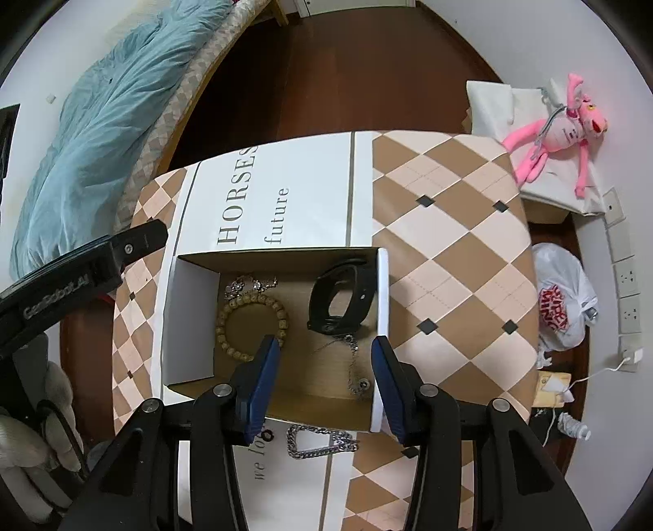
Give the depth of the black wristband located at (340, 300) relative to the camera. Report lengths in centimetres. Roughly 22.7 cm from the viewpoint.
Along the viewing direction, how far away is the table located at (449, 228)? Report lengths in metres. Somewhere near 0.218 m.
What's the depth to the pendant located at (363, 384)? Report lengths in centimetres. 20.8 cm, roughly.
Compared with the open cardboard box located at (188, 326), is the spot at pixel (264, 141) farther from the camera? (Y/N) Y.
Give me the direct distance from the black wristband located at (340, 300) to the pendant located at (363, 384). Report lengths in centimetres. My estimate is 7.9 cm.
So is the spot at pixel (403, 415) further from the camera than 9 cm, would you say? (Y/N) N.
